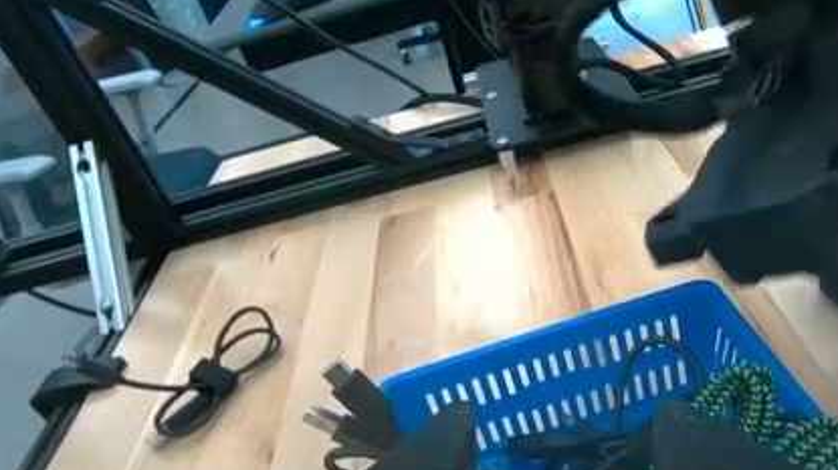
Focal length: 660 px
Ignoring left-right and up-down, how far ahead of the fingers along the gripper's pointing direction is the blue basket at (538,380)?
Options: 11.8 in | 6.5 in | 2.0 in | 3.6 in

6.5 in

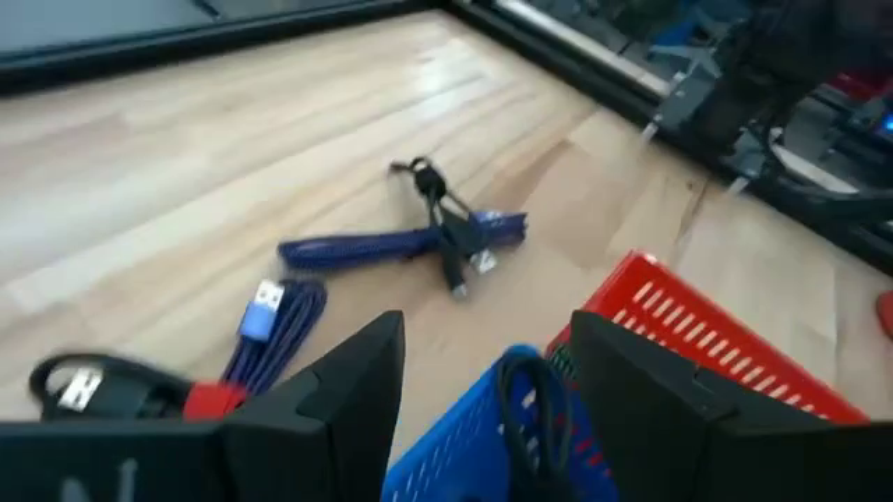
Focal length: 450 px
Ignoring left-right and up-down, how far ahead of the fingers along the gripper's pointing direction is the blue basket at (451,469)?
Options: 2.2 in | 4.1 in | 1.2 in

2.2 in

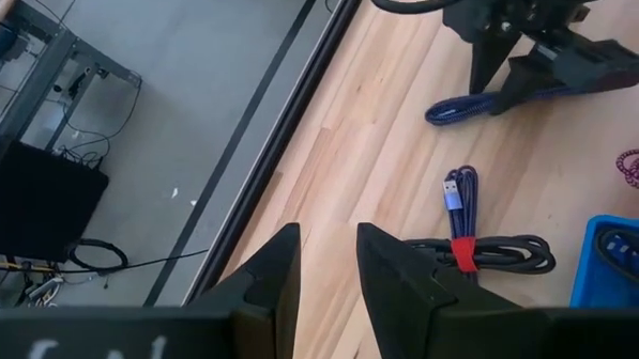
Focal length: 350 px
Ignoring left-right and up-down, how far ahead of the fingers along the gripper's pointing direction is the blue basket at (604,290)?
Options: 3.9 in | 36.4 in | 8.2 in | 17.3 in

3.9 in

